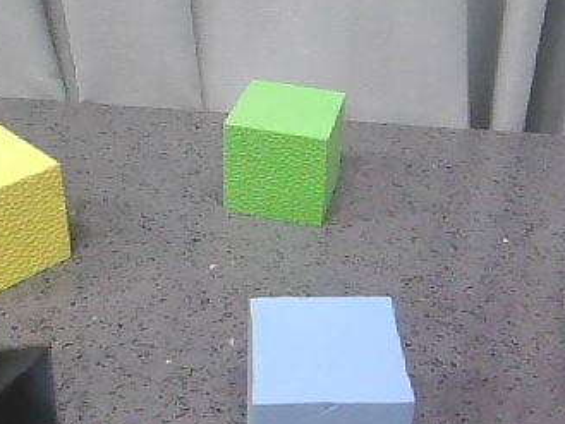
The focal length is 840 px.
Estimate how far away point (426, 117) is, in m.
0.620
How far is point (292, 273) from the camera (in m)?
0.462
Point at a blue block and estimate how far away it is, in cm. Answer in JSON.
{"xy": [328, 387], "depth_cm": 31.0}
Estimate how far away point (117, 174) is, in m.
0.534
